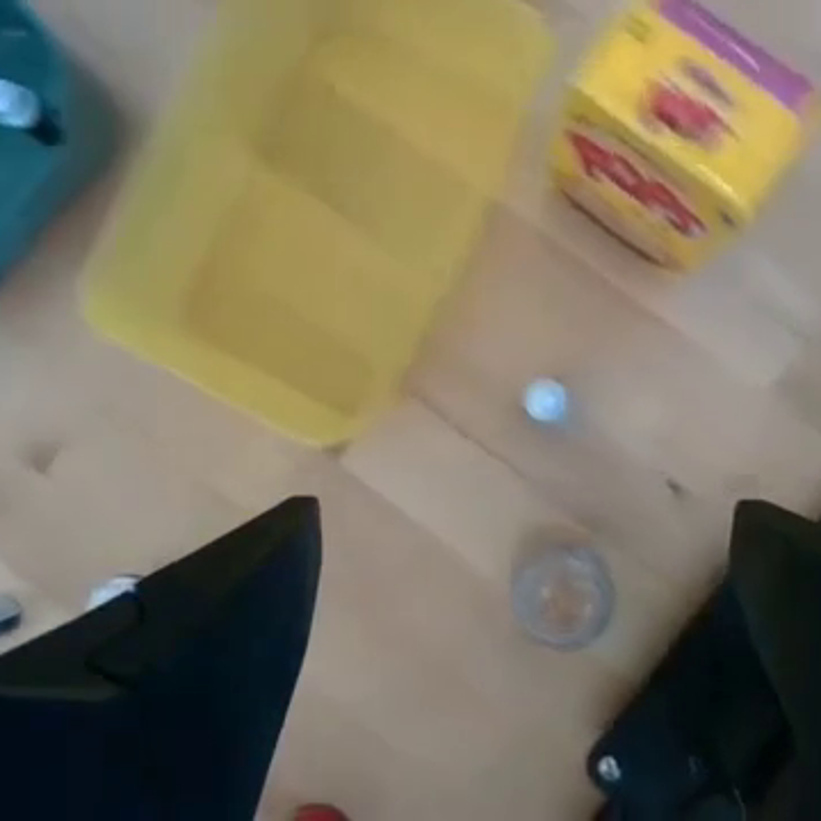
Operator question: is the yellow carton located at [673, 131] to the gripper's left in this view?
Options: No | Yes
No
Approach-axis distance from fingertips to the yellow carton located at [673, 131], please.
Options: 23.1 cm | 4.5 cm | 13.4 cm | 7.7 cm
13.4 cm
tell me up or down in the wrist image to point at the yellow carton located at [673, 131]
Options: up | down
up
